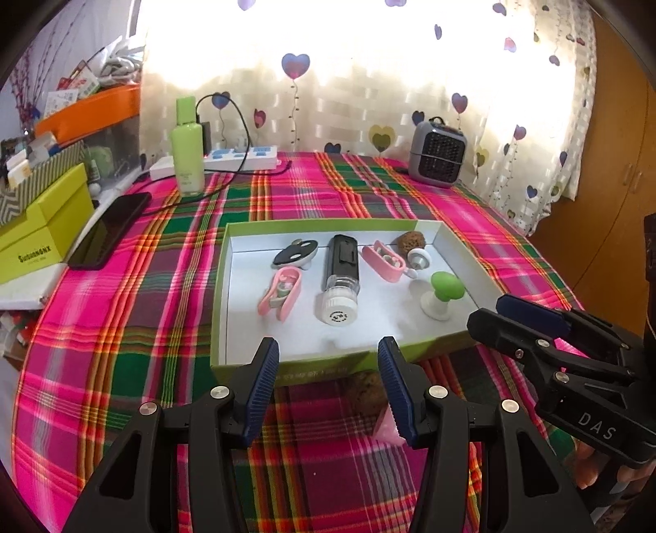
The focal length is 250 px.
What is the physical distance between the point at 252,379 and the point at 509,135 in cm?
88.1

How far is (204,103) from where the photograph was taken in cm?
42.3

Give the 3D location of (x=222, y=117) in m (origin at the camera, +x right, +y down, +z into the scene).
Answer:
(-0.245, -0.377, 0.466)

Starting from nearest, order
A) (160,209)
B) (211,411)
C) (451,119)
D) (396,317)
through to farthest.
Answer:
(211,411) → (396,317) → (160,209) → (451,119)

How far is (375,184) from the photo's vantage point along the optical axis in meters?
0.418

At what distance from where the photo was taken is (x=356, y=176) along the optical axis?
1.434 ft

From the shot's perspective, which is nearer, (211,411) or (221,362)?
(211,411)

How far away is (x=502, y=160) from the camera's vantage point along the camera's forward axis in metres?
0.596

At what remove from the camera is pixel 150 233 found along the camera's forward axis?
0.251 m

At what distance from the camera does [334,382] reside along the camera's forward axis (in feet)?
0.533

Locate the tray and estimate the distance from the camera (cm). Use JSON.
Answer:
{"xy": [324, 365], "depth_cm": 14.0}

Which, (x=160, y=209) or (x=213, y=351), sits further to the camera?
(x=160, y=209)

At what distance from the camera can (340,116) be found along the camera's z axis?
0.503 m

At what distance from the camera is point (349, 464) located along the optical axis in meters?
0.122

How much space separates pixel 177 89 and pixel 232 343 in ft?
1.898

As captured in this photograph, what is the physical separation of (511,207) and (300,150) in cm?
81.7

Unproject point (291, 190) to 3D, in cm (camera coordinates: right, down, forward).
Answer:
(-5.3, -12.9, 35.1)
